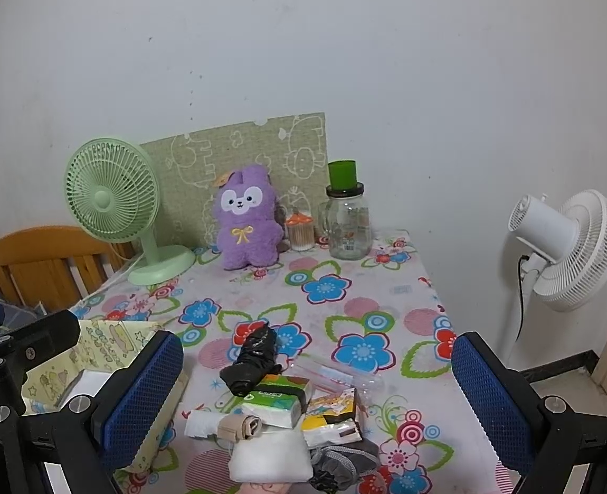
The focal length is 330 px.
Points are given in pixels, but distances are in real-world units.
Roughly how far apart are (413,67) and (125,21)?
0.711m

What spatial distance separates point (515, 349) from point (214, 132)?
116.0 centimetres

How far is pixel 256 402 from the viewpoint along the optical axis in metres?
0.290

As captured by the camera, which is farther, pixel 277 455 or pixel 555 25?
pixel 555 25

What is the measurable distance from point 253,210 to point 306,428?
477 millimetres

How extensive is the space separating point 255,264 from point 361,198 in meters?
0.251

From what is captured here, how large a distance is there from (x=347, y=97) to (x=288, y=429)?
62.8cm

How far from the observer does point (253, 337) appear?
407 millimetres

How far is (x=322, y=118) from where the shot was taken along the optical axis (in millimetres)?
669

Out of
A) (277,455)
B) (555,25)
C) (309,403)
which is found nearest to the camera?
(277,455)

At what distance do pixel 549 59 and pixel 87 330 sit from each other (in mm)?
1090

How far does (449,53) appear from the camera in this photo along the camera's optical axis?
57.8 centimetres

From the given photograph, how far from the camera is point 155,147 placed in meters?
0.717

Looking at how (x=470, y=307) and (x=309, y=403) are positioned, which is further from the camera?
(x=470, y=307)

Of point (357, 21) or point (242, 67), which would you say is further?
point (242, 67)

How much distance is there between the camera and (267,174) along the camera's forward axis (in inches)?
28.16

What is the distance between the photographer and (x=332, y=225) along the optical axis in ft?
2.048

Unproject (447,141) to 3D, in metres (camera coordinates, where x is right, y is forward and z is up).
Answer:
(0.327, 0.664, 0.240)

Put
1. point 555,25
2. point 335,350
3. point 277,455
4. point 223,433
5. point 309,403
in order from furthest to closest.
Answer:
point 555,25 > point 335,350 > point 309,403 > point 223,433 > point 277,455

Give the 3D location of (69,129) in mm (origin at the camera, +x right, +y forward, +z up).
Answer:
(-663, 700, 325)

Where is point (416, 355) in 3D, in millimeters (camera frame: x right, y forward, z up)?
(140, 375, -137)

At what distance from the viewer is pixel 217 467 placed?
10.30 inches

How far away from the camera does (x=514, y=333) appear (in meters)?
0.862
